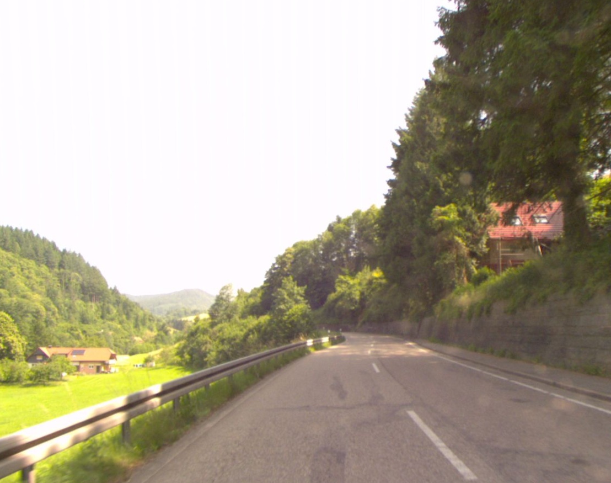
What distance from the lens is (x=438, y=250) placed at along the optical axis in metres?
43.6

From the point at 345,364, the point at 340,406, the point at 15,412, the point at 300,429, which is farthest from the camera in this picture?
the point at 15,412

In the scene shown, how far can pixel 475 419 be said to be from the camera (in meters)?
8.53

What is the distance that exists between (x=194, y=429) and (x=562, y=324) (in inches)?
485

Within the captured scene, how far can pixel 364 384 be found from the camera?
14.3 m

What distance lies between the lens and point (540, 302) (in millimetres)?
17161

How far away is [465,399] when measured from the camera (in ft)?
35.6

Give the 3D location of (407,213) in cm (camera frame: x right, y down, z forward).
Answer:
(1161, -286, 5664)

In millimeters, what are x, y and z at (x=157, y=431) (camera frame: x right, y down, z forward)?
(-2165, 2804, 7205)

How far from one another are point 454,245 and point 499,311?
19462 millimetres

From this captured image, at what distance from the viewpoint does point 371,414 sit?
30.9 feet

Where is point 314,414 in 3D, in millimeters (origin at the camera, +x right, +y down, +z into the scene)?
(199, 3259, 9094)

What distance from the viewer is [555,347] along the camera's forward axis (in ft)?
49.4

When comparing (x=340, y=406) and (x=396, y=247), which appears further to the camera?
(x=396, y=247)

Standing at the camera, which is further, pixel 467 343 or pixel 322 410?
pixel 467 343

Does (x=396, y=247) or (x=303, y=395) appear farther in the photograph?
(x=396, y=247)

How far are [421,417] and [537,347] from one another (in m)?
9.68

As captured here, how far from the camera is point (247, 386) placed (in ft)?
42.0

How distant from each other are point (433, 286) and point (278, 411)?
41.9 m

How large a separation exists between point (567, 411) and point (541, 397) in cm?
190

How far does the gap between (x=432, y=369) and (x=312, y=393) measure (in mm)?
8198

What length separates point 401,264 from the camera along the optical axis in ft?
171

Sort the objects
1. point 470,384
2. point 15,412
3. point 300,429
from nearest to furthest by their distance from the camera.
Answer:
point 300,429 < point 470,384 < point 15,412
